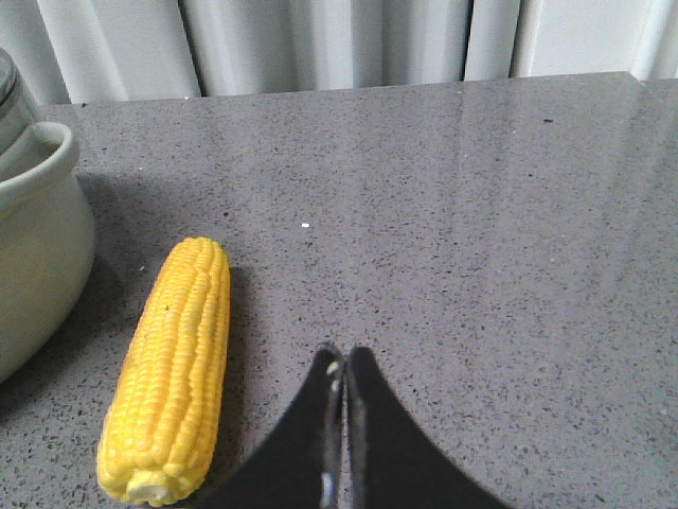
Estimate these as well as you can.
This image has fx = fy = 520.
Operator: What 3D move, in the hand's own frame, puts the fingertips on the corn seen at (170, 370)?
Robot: Left: 79 millimeters, down: 68 millimeters, forward: 106 millimeters.
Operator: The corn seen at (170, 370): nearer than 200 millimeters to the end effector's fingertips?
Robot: Yes.
